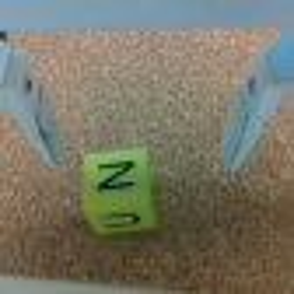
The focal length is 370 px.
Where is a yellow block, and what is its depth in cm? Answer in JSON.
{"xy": [120, 190], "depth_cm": 19.0}
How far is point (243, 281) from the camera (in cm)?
18.9
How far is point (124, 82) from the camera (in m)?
0.277
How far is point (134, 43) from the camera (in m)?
0.297
